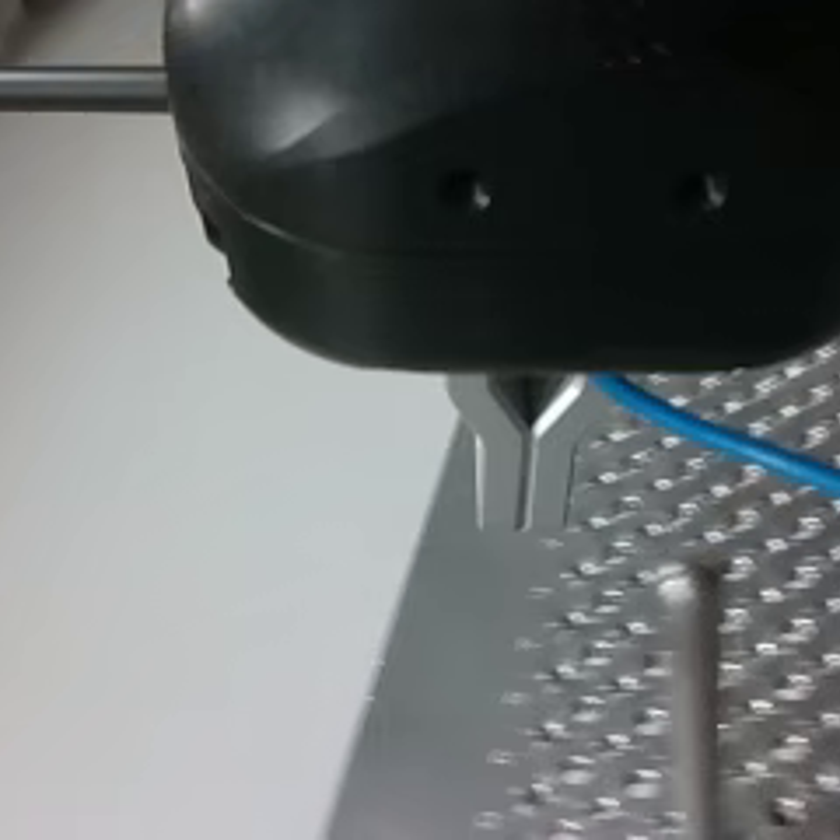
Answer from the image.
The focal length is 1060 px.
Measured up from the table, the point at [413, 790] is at zero inches.
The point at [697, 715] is four inches above the table.
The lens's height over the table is twelve inches.
